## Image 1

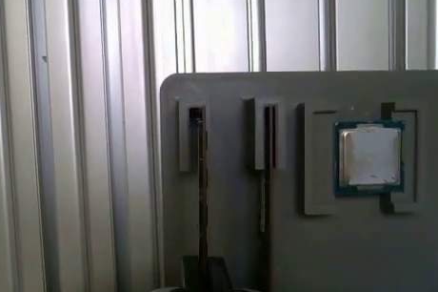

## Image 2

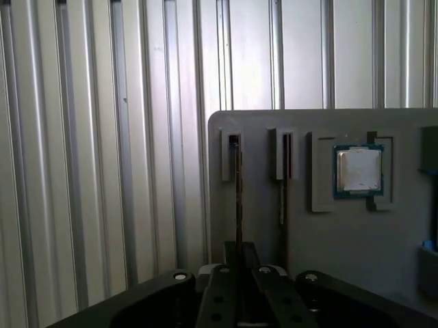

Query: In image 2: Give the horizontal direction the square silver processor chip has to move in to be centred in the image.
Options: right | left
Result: left
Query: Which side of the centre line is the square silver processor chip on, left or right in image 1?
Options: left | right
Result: right
